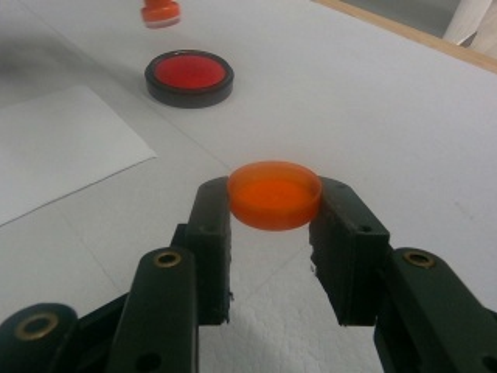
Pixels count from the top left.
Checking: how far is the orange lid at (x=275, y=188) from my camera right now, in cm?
The distance from the camera to the orange lid at (x=275, y=188) is 9.0 centimeters.
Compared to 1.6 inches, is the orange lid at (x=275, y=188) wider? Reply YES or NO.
NO.
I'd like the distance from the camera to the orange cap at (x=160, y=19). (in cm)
From the viewpoint of this photo, the orange cap at (x=160, y=19) is 21.8 centimeters away.
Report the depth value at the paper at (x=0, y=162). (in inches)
Relative to the camera, the paper at (x=0, y=162) sits at a depth of 7.8 inches.
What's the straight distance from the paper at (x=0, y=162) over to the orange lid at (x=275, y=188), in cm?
The straight-line distance between the paper at (x=0, y=162) and the orange lid at (x=275, y=188) is 18.8 centimeters.
